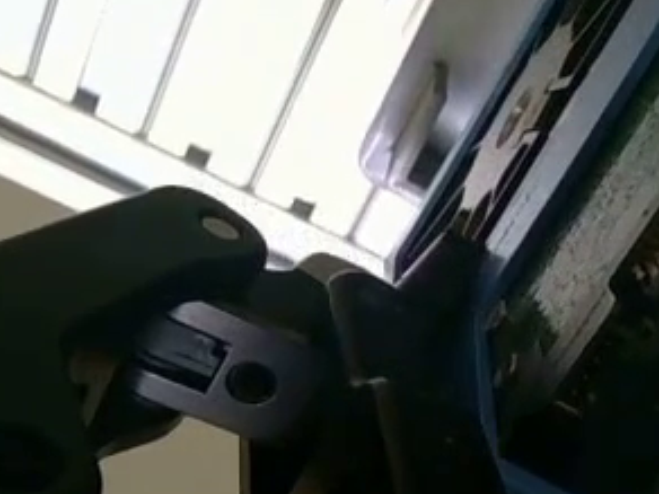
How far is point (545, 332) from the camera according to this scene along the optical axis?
118 mm

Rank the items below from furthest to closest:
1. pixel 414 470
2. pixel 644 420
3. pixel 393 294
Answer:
pixel 393 294 → pixel 644 420 → pixel 414 470

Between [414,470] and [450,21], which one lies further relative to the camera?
[450,21]

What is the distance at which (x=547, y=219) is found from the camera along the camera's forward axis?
0.127m

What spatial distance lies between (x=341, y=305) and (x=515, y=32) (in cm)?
19.2

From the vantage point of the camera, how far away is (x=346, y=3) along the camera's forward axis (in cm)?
30.1

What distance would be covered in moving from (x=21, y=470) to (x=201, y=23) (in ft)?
0.835

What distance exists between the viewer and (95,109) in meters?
0.333

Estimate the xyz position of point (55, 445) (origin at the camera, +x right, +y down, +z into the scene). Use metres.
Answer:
(-0.022, 0.017, 0.077)

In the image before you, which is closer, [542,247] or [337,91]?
[542,247]

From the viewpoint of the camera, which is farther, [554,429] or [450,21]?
[450,21]

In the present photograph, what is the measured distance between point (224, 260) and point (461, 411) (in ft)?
0.116

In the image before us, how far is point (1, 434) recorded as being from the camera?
0.076 metres

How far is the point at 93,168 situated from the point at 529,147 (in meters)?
0.229

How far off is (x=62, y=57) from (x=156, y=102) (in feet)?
0.110

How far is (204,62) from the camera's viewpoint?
318mm

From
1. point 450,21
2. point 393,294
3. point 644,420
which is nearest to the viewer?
point 644,420

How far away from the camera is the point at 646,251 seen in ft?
0.353

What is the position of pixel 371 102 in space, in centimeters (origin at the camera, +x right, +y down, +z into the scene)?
(1.5, -4.9, 31.4)

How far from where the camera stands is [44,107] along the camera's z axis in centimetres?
33.5

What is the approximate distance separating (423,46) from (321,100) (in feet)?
0.135

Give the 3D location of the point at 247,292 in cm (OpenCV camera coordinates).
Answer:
(-1.0, 0.6, 12.0)

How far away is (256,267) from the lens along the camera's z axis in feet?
0.392
